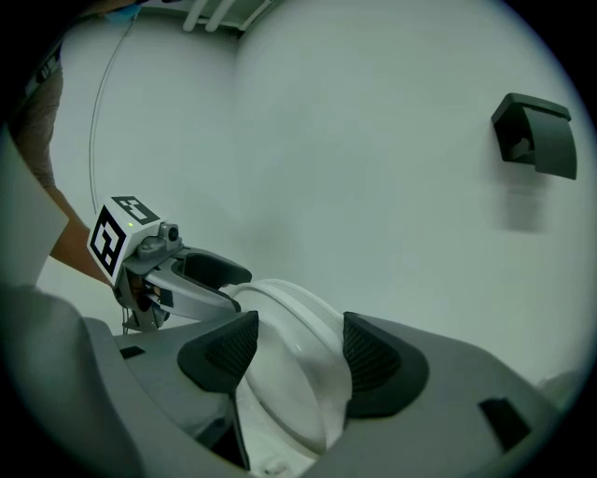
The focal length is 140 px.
[INFO] point (186, 202) distance from lens: 54.6cm
[INFO] point (233, 217) depth value: 57.2cm
[INFO] depth reading for point (381, 283): 31.5cm
[INFO] point (342, 219) depth from viewpoint: 35.4cm
[INFO] distance from point (186, 202) to point (213, 153): 26.3cm
[INFO] point (213, 153) depth (from camera): 54.8cm
